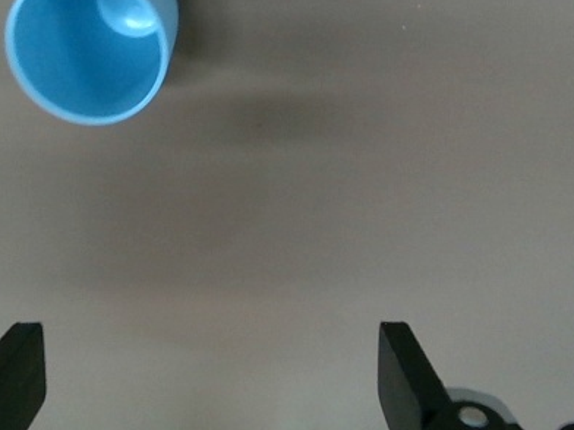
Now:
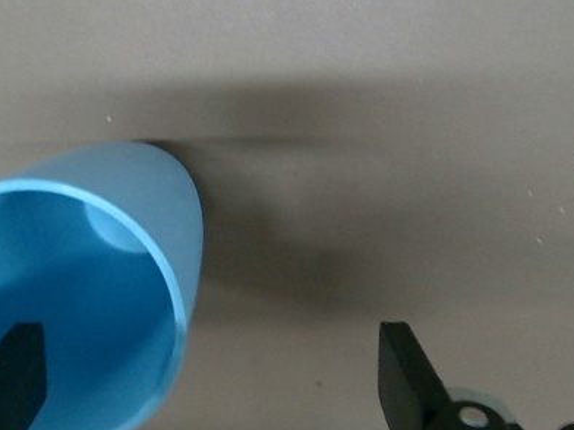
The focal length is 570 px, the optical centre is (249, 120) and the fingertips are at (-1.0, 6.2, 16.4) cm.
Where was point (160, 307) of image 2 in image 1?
[149, 65]
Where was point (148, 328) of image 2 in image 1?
[141, 73]
